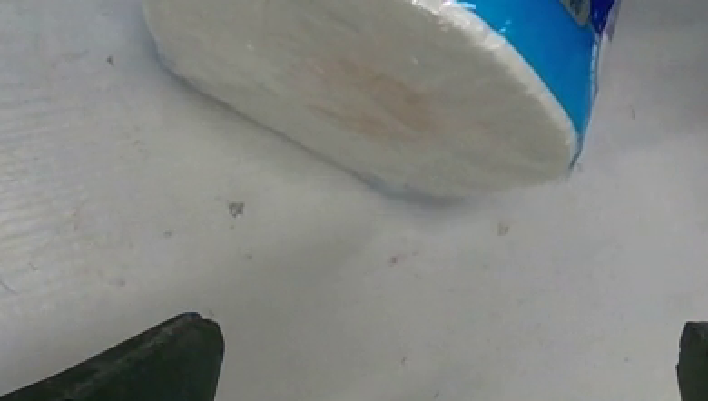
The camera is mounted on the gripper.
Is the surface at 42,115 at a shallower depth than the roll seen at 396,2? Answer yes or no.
no
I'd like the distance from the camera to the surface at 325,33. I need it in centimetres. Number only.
17.2
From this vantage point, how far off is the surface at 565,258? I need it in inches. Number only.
11.1
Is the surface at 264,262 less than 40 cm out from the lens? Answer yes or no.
yes
